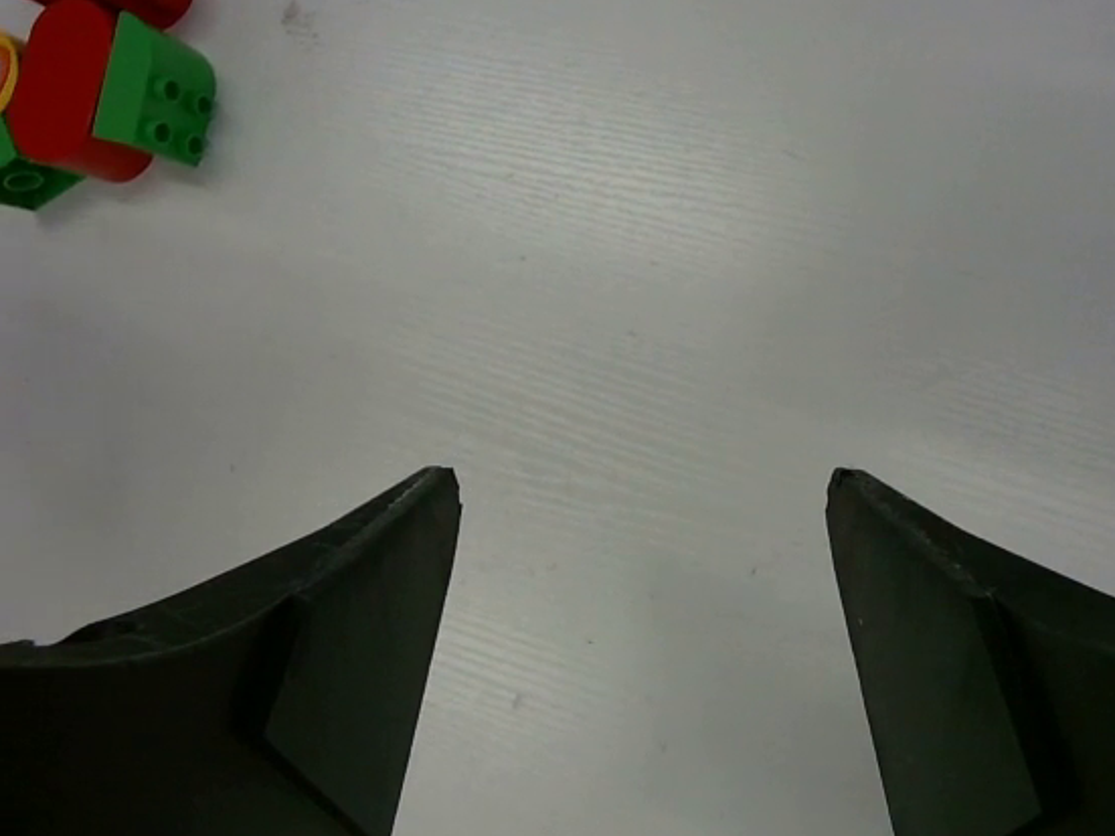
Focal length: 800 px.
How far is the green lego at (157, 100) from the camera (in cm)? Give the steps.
Real span ≈ 4.2 cm
Edge pixels: (146, 150), (172, 40)
Span in the image = sqrt((172 - 146)^2 + (150 - 40)^2) = 113 px
Distance from the camera = focal length * real span / span in the image = 800 * 4.2 / 113 = 29.7 cm
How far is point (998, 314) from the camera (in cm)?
25.3
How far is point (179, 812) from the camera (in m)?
0.066
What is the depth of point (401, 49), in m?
0.299
